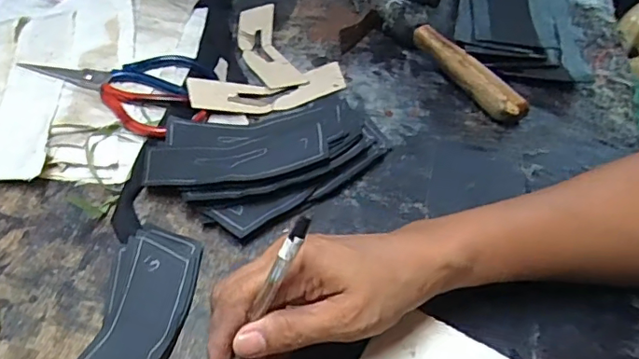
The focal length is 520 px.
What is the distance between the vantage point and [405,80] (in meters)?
0.50

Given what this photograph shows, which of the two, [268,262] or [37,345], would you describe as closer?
[268,262]

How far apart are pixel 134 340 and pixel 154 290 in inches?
1.47

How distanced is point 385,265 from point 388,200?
0.13 m

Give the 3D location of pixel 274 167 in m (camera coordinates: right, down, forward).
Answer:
(-0.035, -0.009, 0.395)

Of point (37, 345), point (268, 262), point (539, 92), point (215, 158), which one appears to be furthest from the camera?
point (539, 92)

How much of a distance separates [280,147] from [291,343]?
180mm

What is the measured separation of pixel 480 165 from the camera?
434mm

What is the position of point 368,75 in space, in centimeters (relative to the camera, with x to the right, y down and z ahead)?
(4.3, -9.8, 50.3)

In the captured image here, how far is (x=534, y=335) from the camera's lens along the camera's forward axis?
350 millimetres

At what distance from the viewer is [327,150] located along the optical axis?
401mm

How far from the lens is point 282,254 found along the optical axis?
252 mm

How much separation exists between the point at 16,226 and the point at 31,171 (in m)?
0.05

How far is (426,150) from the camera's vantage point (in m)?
0.44

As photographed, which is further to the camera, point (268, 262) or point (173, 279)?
point (173, 279)

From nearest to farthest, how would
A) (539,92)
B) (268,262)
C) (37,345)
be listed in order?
(268,262), (37,345), (539,92)

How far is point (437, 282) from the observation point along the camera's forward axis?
0.30 metres

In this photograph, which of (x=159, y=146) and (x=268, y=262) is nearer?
(x=268, y=262)

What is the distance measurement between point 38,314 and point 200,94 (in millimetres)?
229

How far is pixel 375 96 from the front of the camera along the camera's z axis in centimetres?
48.4

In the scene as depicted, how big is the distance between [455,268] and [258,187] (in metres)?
0.15

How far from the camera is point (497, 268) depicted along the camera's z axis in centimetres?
31.8

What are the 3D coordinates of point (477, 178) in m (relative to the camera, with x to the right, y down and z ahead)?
(0.118, -0.001, 0.425)
